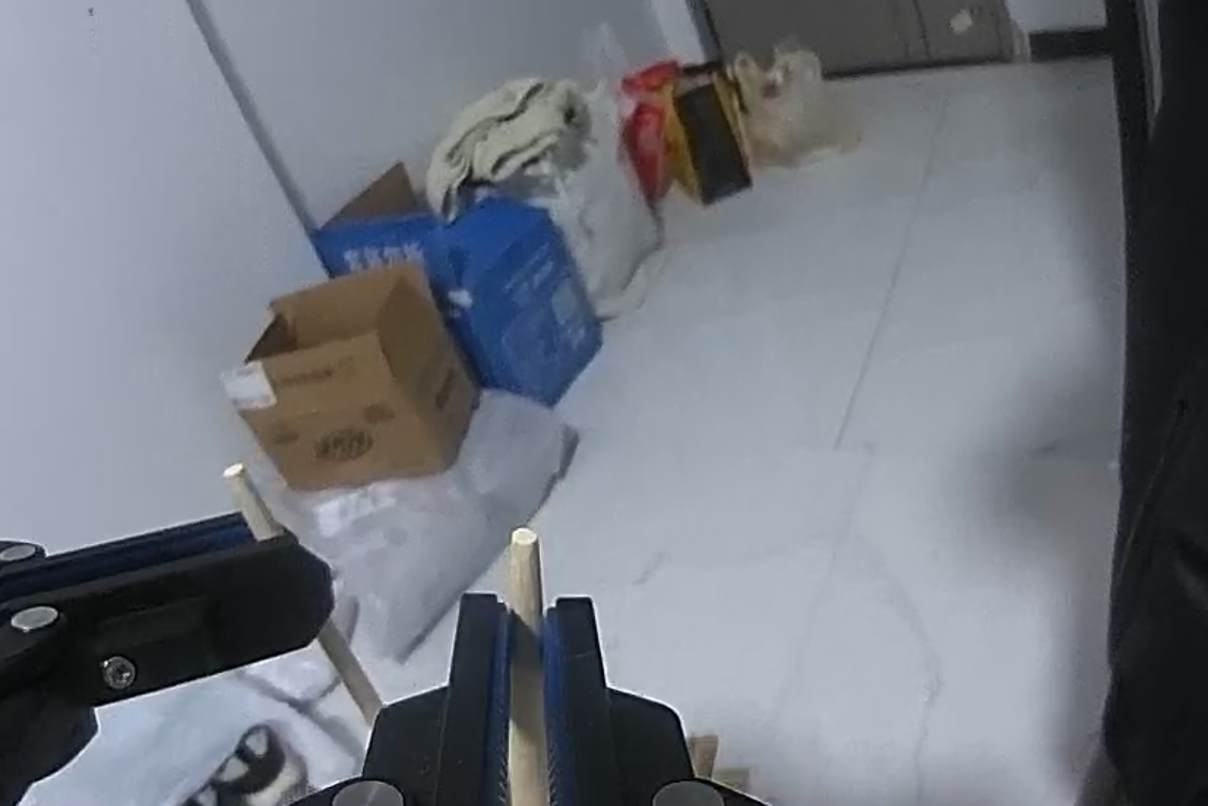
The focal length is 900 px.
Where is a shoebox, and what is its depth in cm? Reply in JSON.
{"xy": [353, 386], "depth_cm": 109.5}
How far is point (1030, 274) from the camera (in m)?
1.227
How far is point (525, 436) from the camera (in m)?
1.233
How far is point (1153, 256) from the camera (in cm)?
32.8
